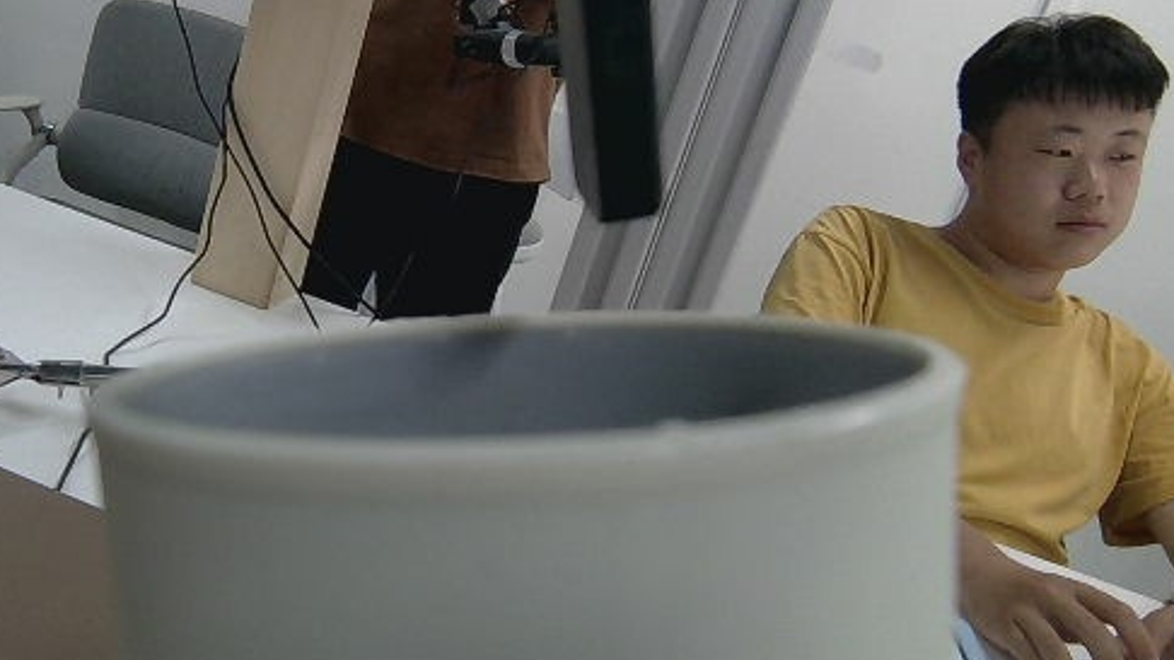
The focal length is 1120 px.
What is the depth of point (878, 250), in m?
1.288
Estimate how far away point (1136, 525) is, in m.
1.284
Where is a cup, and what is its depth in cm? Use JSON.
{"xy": [542, 591], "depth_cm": 9.9}
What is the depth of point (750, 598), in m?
0.103
